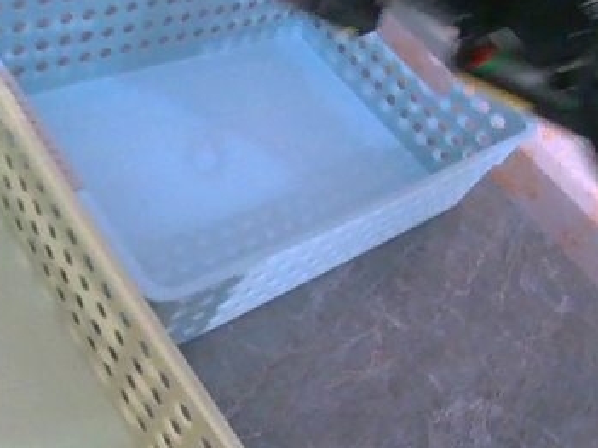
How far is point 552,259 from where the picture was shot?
0.49 meters

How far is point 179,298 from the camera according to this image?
272 millimetres

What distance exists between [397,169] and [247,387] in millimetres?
213

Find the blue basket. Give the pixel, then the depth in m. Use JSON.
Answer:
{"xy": [213, 159], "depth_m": 0.431}

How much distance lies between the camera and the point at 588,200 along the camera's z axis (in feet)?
1.80

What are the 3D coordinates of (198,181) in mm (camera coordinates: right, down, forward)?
(-63, -26, 415)

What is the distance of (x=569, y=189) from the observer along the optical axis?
0.56 m

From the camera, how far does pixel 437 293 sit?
43.3 centimetres

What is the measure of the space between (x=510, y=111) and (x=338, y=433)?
23.0cm

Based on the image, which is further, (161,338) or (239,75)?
(239,75)

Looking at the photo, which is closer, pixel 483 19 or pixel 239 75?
pixel 483 19

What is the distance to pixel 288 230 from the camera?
1.371 feet

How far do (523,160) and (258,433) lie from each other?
0.34 m

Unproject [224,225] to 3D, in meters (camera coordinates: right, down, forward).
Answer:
(-0.046, 0.001, 0.401)

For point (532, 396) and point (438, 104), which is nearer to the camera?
point (532, 396)

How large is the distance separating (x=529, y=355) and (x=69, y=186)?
30.1 cm

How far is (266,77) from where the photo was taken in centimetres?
50.1

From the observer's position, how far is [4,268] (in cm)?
33.3
